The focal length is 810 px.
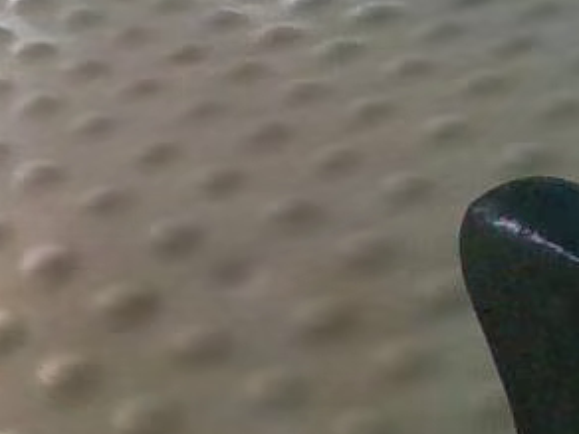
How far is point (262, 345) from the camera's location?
0.142 metres

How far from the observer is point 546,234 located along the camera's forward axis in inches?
3.44

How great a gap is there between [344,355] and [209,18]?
0.370 ft

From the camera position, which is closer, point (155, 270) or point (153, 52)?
point (155, 270)

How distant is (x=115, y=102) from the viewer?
0.622 ft

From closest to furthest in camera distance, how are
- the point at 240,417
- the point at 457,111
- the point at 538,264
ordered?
the point at 538,264, the point at 240,417, the point at 457,111

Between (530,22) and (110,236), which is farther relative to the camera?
(530,22)

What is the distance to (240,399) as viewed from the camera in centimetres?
13.6

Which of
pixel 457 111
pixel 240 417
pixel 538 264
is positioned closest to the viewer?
pixel 538 264

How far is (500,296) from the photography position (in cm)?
9.7

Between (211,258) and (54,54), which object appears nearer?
(211,258)

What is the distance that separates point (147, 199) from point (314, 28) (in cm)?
7.4

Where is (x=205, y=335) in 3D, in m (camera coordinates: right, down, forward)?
(-0.015, 0.021, 0.143)

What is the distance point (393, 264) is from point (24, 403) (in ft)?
0.229

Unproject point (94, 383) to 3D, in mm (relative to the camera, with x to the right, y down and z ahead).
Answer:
(-33, 29, 136)

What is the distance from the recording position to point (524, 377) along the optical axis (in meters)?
0.094

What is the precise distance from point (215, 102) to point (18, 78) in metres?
0.054

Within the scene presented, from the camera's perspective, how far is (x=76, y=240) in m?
0.155

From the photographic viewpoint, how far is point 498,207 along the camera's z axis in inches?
3.86

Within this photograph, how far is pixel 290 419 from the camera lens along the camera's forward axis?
0.442 feet

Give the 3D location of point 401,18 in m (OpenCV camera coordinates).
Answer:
(0.028, -0.050, 0.211)

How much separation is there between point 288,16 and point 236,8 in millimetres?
15

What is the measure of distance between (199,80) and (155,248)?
57 millimetres
